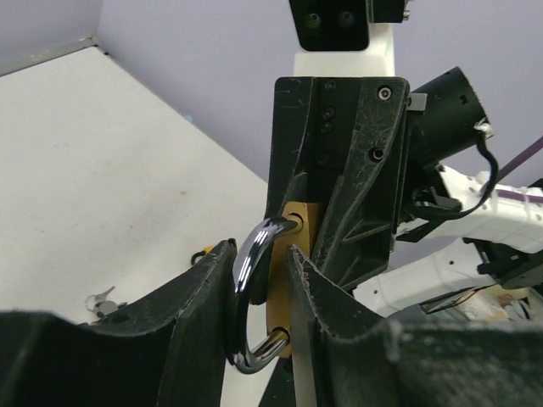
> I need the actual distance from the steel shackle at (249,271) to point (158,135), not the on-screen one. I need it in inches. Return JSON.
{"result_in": 28.2}
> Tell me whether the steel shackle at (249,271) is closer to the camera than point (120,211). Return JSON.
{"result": true}
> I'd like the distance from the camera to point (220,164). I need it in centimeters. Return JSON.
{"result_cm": 82.4}
